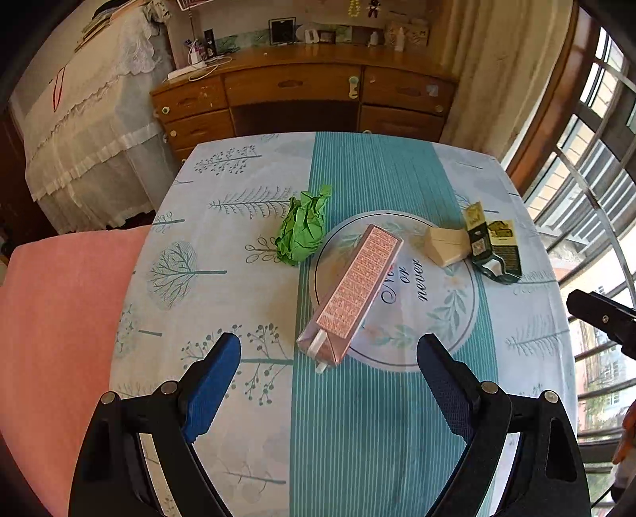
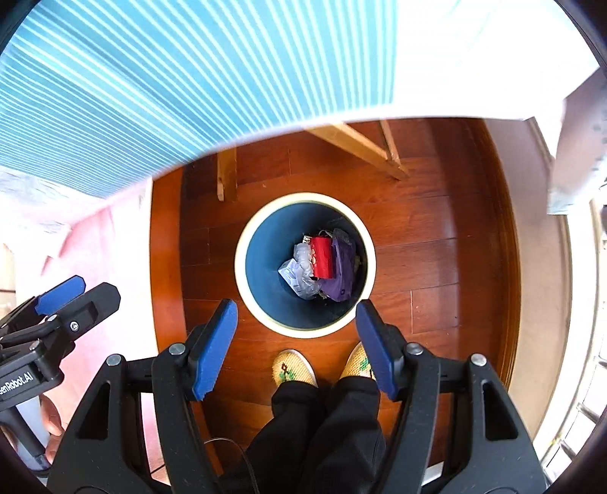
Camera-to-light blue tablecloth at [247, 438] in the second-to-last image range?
I'd say 18.5 cm.

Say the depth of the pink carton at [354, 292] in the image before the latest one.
I'd estimate 20.2 cm.

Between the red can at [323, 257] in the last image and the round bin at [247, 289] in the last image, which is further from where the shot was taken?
My answer is the red can.

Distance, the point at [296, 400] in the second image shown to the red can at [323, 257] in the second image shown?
Looks like 35.4 cm.

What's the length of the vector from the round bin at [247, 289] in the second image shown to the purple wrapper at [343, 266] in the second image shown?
roughly 21.1 cm

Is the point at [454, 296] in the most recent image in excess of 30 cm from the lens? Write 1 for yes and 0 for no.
1

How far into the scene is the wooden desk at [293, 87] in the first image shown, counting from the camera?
Around 65.4 cm.

